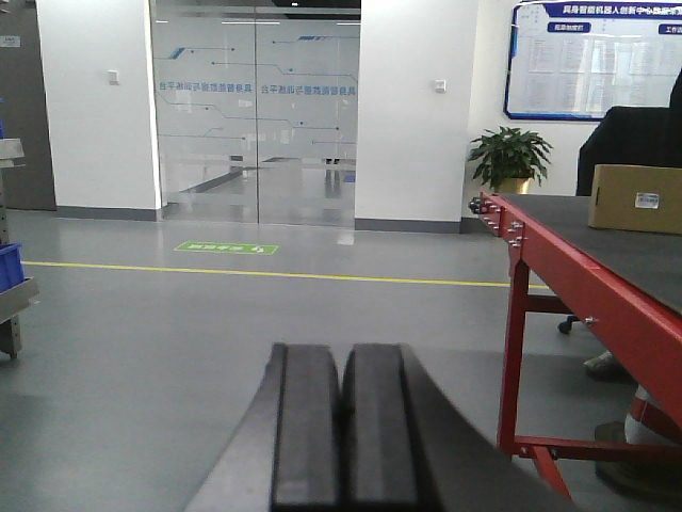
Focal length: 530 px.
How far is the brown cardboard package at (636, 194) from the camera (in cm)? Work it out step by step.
Actual size ≈ 14.6 cm
Edge pixels: (634, 229), (639, 166)
Size in pixels = √((639 − 634)² + (229 − 166)²) = 63 px
Depth = focal length × actual size ÷ size in pixels = 530 × 14.6 ÷ 63 = 122.8 cm
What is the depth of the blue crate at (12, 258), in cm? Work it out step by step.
Actual size ≈ 15.9 cm
Edge pixels: (12, 243), (12, 286)
Size in pixels = 286 − 243 = 43 px
Depth = focal length × actual size ÷ size in pixels = 530 × 15.9 ÷ 43 = 196.0 cm
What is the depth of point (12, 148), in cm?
194.8
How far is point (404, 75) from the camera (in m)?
4.241
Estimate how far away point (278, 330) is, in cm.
242.6
